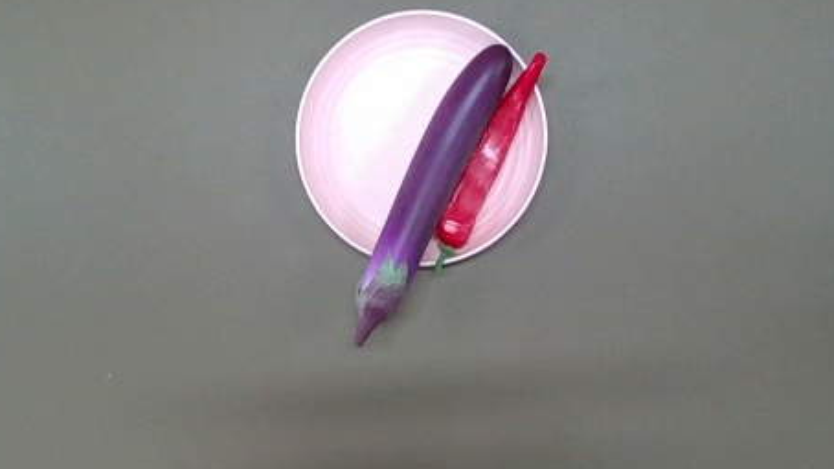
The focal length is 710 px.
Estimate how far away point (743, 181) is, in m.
0.565
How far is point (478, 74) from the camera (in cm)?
52.3
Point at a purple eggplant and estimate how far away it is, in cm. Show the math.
Pixel: (458, 122)
Edges: (354, 337), (497, 44)
Apparent size = √((497 − 354)² + (337 − 44)²) = 326 px
Actual size ≈ 24.9 cm
Distance from the camera = focal length × actual size / apparent size = 710 × 24.9 / 326 = 54.2 cm
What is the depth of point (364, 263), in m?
0.592
